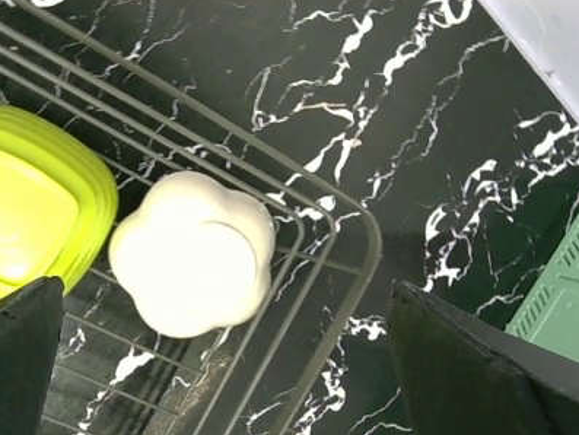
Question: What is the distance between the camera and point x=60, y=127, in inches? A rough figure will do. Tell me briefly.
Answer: Looks like 13 inches.

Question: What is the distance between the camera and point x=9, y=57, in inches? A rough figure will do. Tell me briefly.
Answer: Looks like 12 inches.

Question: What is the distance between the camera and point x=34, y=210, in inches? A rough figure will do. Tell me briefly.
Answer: Looks like 10 inches.

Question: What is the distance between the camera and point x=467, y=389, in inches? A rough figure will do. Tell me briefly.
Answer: Looks like 4 inches.

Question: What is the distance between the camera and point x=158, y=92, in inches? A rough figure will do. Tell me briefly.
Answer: Looks like 14 inches.

